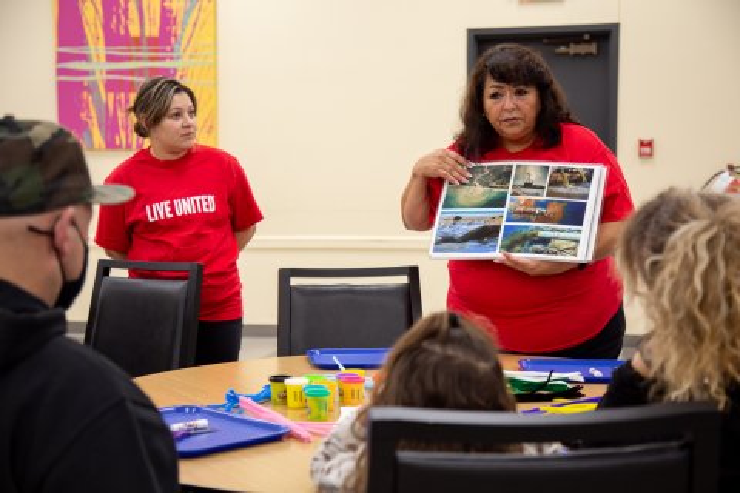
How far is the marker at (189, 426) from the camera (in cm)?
176.8
